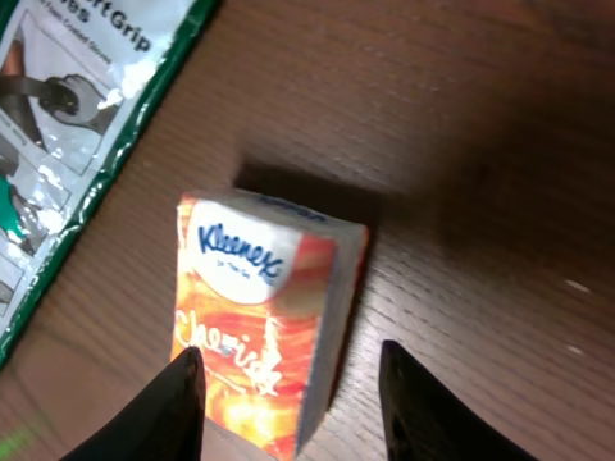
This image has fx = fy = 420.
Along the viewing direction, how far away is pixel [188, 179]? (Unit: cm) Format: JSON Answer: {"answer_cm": 15.0}
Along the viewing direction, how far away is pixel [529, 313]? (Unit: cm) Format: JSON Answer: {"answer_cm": 11.7}
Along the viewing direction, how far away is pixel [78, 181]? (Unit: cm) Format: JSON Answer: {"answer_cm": 15.6}
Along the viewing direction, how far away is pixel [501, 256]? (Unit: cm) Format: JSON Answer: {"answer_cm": 11.6}
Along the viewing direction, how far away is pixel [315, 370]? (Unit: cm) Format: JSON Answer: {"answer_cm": 11.7}
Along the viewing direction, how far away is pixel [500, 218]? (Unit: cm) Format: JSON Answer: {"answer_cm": 11.5}
